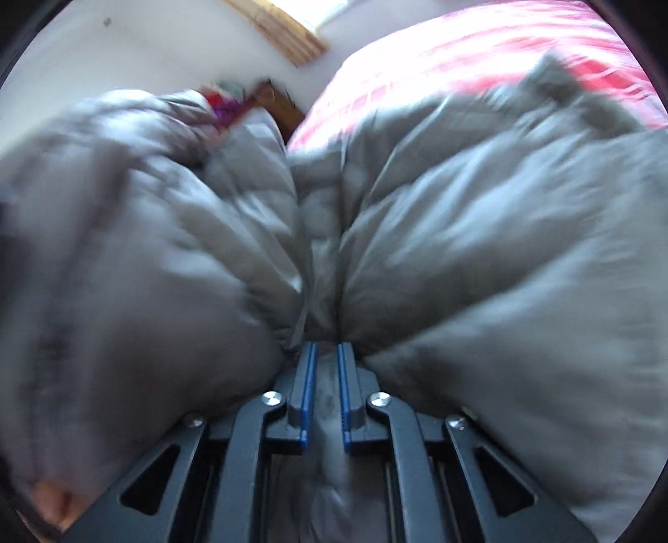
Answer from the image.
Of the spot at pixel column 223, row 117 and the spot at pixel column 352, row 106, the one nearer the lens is the spot at pixel column 352, row 106.
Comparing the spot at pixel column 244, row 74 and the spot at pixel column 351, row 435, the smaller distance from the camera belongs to the spot at pixel column 351, row 435.
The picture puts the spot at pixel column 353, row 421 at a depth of seven centimetres.
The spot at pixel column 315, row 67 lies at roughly one hundred forty-four centimetres from the camera.
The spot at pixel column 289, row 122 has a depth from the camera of one hundred sixty-nine centimetres.
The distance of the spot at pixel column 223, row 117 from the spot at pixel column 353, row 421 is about one hundred seventy-two centimetres.
